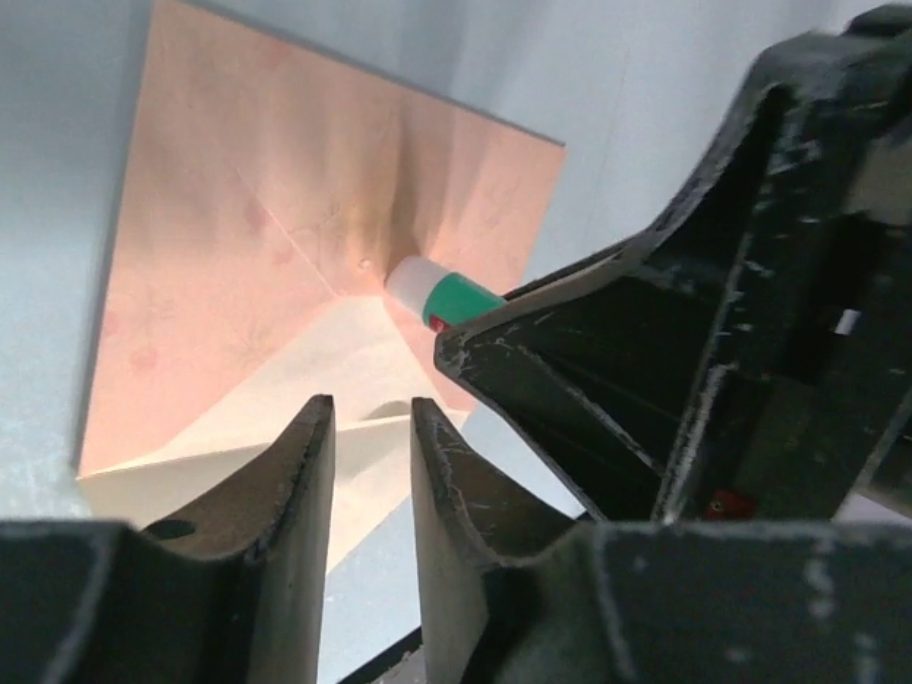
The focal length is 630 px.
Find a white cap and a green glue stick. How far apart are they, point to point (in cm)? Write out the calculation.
White cap: at (415, 277), depth ≈ 19.3 cm
Green glue stick: at (445, 299), depth ≈ 18.5 cm
Offset across the image ≈ 1.1 cm
Depth offset = 19.3 − 18.5 = 0.8 cm
Total distance = √(offset across the image² + depth offset²) = √(1.1² + 0.8²) = 1.4 cm
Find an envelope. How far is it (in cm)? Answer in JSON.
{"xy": [312, 172], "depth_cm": 16.4}
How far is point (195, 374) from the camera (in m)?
0.166
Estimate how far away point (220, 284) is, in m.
0.160
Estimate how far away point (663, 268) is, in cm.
11.2
